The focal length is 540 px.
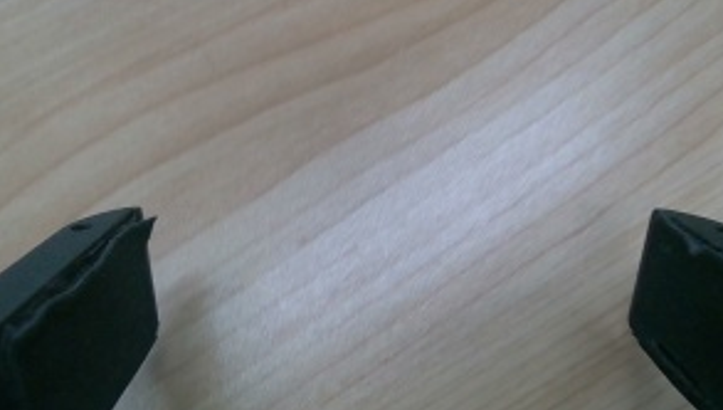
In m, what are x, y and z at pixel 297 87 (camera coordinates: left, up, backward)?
(0.015, 0.027, -0.128)

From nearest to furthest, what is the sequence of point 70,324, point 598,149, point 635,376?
point 70,324, point 635,376, point 598,149

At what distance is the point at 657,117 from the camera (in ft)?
0.406

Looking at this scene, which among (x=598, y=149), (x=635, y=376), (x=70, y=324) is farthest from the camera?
(x=598, y=149)

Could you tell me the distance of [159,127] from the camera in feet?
0.405

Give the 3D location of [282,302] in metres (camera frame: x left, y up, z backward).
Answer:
(0.016, -0.020, -0.106)

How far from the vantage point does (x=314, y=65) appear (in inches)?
5.13

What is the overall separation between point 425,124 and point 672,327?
65mm

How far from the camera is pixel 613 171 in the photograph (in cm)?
11.8

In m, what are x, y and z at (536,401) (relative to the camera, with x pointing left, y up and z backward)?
(-0.033, -0.037, -0.098)

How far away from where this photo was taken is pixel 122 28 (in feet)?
0.444

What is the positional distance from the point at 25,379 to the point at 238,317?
0.156 ft

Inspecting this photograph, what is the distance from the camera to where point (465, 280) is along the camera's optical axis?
0.108 m

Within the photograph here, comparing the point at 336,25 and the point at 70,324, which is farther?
the point at 336,25

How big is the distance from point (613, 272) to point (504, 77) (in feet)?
0.168

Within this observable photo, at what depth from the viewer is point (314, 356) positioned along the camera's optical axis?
0.101 m

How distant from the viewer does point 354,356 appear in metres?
0.101

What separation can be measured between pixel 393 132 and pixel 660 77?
0.065 meters

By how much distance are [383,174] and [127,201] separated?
0.183ft

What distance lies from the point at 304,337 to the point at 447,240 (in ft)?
0.116

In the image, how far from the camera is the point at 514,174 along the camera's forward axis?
11.8cm

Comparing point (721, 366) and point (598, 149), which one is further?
point (598, 149)

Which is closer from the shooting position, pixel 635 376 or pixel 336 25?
pixel 635 376
